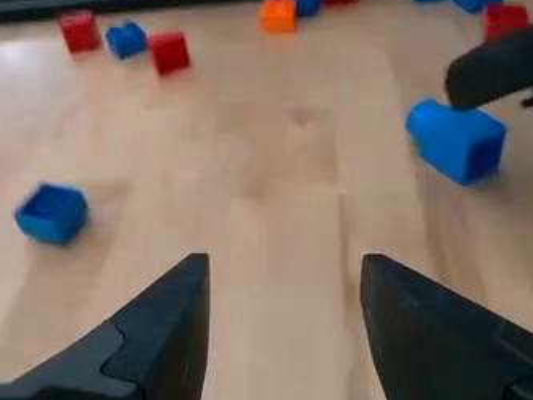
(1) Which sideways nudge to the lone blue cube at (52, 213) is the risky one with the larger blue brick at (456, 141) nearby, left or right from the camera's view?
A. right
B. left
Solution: A
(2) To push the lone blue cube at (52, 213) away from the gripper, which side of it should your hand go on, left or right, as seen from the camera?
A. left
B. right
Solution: B
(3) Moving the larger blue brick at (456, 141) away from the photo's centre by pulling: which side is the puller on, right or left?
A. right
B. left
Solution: A
